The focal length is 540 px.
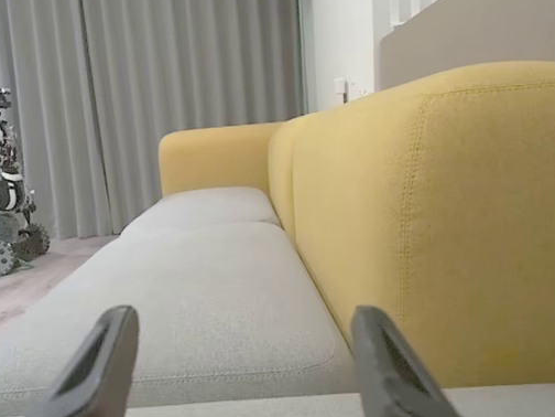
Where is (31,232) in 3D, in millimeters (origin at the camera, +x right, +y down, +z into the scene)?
(-1450, 136, 3119)

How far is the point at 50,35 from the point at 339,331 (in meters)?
3.517

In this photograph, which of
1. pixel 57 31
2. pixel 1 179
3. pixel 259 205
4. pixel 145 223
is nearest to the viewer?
pixel 145 223

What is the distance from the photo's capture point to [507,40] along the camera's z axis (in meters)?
1.031

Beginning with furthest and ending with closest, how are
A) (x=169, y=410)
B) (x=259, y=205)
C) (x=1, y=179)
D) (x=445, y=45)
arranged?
(x=1, y=179)
(x=259, y=205)
(x=445, y=45)
(x=169, y=410)

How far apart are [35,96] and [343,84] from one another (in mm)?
2296

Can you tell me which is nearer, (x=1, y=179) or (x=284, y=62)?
(x=1, y=179)

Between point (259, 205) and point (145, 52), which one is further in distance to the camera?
point (145, 52)

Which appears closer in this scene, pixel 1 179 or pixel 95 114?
pixel 1 179

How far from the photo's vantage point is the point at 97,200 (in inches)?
148.74

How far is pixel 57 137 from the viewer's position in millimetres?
3717

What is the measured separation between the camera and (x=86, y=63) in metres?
3.691

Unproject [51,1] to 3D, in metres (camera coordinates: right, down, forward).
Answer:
(-1.481, -1.345, 3.632)

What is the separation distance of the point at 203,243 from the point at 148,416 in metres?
0.892

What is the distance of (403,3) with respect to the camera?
1.877 metres

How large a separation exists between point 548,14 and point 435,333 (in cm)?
55.3

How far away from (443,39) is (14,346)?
3.728 ft

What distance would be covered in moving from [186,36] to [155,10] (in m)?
0.258

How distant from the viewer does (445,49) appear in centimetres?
133.7

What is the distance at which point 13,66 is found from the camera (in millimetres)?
3653

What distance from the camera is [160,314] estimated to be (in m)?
0.800

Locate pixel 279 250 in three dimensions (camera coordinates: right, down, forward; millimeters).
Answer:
(4, 102, 1288)

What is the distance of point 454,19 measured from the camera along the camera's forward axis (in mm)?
1275
